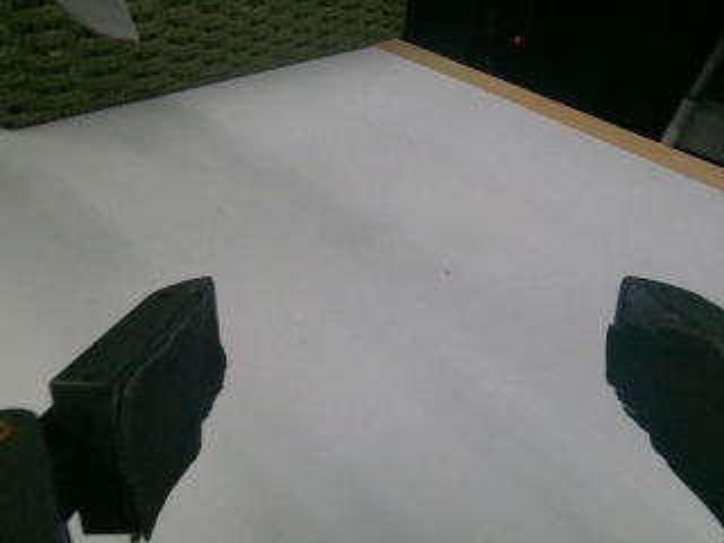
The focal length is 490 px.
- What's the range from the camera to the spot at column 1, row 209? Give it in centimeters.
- It's 23.7 cm away.
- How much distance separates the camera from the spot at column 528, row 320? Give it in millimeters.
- Close to 221 mm.
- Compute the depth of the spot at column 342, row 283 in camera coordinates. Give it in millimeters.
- The camera is 225 mm from the spot at column 342, row 283.
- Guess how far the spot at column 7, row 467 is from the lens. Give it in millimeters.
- Roughly 55 mm from the viewpoint.
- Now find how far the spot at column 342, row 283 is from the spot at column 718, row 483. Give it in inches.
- About 6.7 in.
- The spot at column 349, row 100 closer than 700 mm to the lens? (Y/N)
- Y
